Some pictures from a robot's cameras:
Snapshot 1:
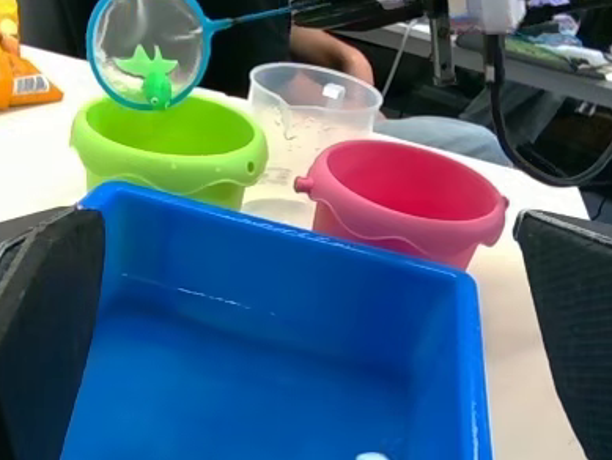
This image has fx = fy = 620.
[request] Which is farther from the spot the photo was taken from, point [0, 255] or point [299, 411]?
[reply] Point [299, 411]
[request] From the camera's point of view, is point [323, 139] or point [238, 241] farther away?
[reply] Point [323, 139]
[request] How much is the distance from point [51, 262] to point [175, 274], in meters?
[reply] About 0.255 meters
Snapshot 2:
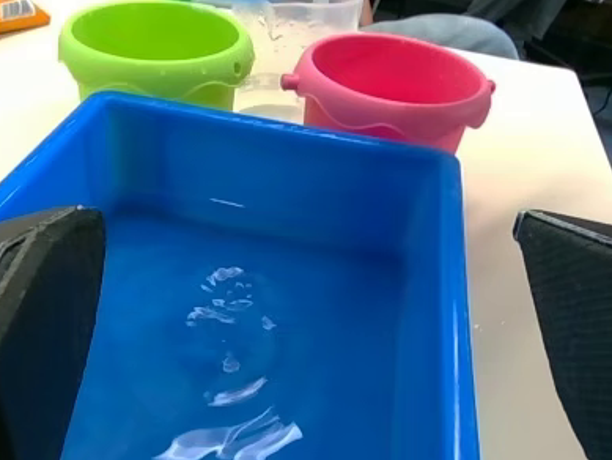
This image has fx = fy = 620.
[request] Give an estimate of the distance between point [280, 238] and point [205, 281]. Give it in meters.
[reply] About 0.054 meters
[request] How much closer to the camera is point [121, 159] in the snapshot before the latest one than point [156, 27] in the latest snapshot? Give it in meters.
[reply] 0.096 meters
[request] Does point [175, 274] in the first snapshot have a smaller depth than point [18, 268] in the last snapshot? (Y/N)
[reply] N
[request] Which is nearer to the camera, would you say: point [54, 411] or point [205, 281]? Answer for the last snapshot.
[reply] Point [54, 411]
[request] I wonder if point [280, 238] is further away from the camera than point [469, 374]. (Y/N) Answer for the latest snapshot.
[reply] Y
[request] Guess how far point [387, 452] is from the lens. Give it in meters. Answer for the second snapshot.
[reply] About 0.235 meters
